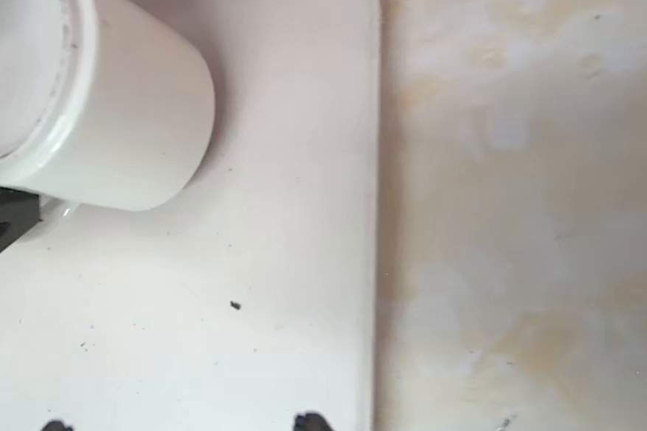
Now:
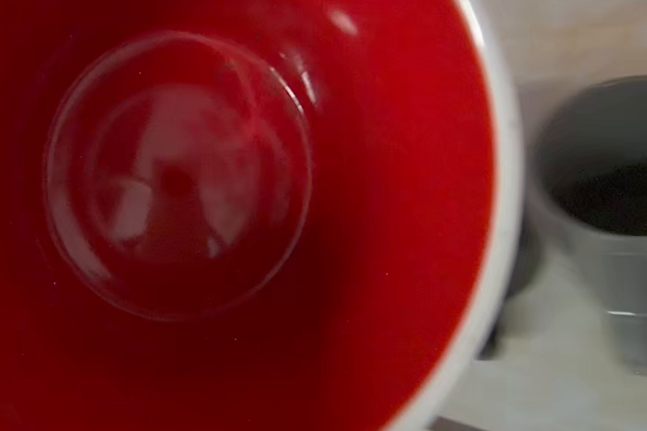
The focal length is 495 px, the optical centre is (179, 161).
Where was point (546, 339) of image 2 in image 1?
out of view
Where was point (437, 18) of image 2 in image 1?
moved
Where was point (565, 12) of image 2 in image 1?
out of view
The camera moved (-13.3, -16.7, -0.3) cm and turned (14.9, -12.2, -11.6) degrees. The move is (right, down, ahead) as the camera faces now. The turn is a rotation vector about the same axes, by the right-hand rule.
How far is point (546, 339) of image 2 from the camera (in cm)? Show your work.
Match in image 1: out of view, so can't triangulate
Estimated depth ≈ 30.1 cm
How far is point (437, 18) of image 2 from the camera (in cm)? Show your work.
Match in image 1: it moved, so can't triangulate
Estimated depth ≈ 6.5 cm
